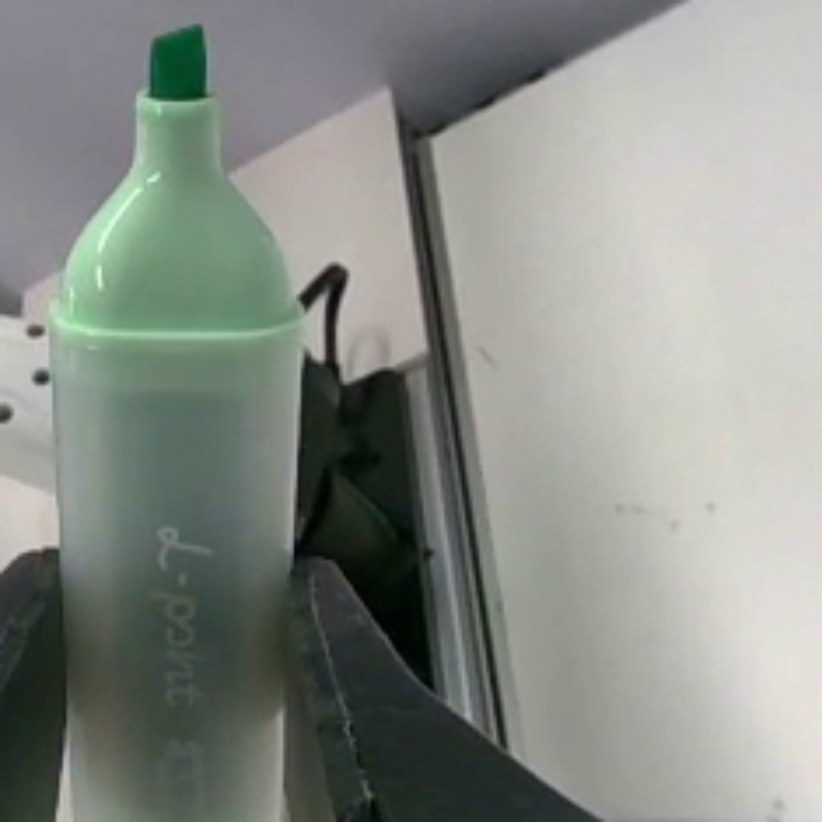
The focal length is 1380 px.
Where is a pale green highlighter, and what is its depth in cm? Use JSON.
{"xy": [180, 313], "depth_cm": 12.7}
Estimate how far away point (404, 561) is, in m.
0.567
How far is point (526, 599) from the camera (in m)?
0.540
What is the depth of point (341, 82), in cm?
74.7
